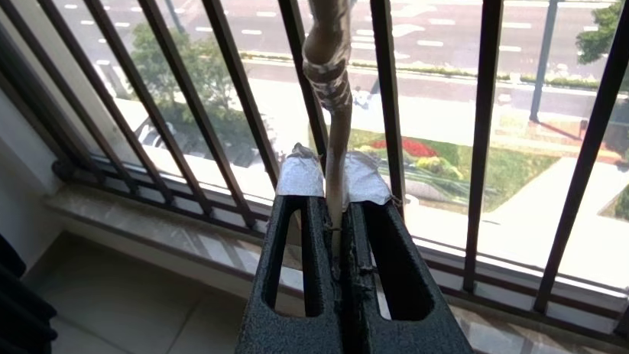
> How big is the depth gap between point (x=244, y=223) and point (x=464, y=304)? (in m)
0.190 m
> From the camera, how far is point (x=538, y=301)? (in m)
0.911 m
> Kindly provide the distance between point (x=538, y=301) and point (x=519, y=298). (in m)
0.036 m
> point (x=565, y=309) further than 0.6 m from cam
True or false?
true
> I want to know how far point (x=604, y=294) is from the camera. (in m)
0.920 m
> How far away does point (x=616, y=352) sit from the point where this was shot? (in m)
0.895 m
